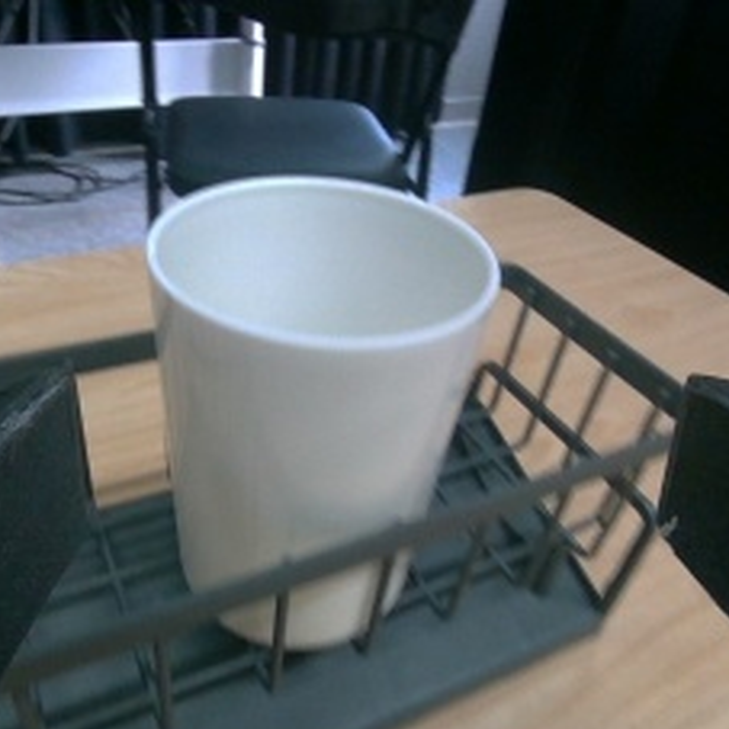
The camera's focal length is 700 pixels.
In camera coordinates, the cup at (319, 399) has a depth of thirteen centimetres.
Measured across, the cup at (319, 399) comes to six centimetres.
